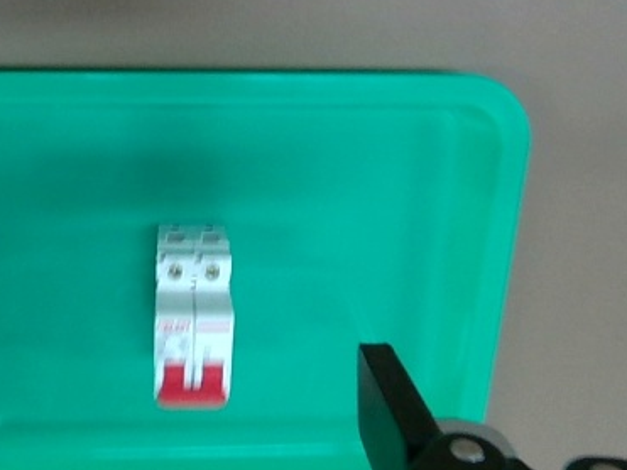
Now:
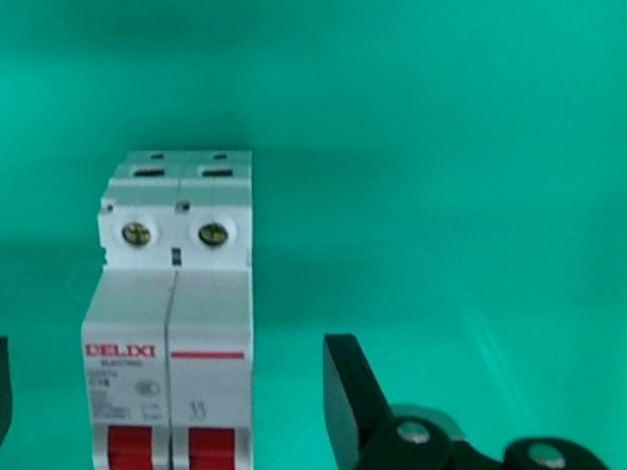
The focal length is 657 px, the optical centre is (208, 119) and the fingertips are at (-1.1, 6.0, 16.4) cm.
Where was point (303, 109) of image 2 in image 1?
[252, 203]
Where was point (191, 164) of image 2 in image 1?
[196, 233]
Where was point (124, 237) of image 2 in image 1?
[169, 274]
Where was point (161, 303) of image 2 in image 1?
[190, 304]
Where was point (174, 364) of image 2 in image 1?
[197, 333]
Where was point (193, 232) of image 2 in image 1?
[203, 272]
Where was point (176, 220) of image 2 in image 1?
[194, 266]
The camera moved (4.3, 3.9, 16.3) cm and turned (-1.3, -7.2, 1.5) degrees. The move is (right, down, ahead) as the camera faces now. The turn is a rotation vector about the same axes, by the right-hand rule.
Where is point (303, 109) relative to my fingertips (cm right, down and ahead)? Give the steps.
Same point in image 1: (252, 203)
Lens distortion: small
Without the rotation = (252, 203) rotated by (1.3, 7.2, -1.5) degrees = (338, 187)
Disparity in y = 187 - 109 = 78 px
Pixels from centre = 187 - 119 = 68 px
Depth = (focal length * move down - pixels from centre * move ahead) / disparity = (657 * 3.9 - 68 * 16.3) / 78 = (2562.3 - 1108.4) / 78 = 1453.9 / 78 = 18.6 cm
Right of the camera = (x - centre x) * depth / focal length = (303 - 208) * 18.6 / 657 = 2.7 cm
Down from the camera = (y - centre y) * depth / focal length = (109 - 119) * 18.6 / 657 = -0.3 cm
From the fingertips = (right, down, depth) - fingertips = (2.7, -0.3, 18.6) - (-1.1, 6.0, 16.4) = (3.8, -6.3, 2.2) cm
Would the fingertips close on that exact spot? no
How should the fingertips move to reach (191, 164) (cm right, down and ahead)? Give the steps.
Same point in image 1: (196, 233)
Lens distortion: small
Without the rotation = (196, 233) rotated by (1.3, 7.2, -1.5) degrees = (282, 218)
Disparity in x = 282 - 191 = 91 px
Pixels from centre = 282 - 208 = 74 px
Depth = (focal length * move right - pixels from centre * move ahead) / disparity = (657 * 4.3 - 74 * 16.3) / 91 = (2825.1 - 1206.2) / 91 = 1618.9 / 91 = 17.8 cm
Right of the camera = (x - centre x) * depth / focal length = (191 - 208) * 17.8 / 657 = -0.5 cm
Down from the camera = (y - centre y) * depth / focal length = (164 - 119) * 17.8 / 657 = 1.2 cm
From the fingertips = (right, down, depth) - fingertips = (-0.5, 1.2, 17.8) - (-1.1, 6.0, 16.4) = (0.6, -4.8, 1.4) cm
Would the fingertips close on that exact spot? no
